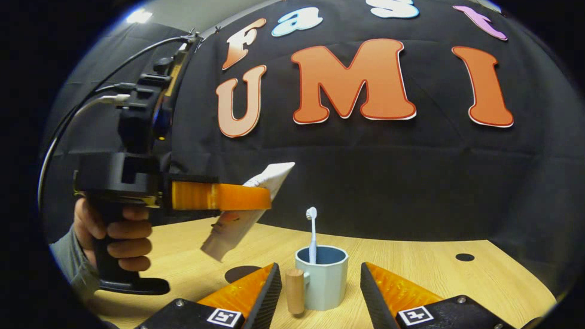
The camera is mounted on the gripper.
Find the depth of point (474, 247).
=> 27.1 centimeters
What's the depth to the cup?
=> 19.5 centimeters
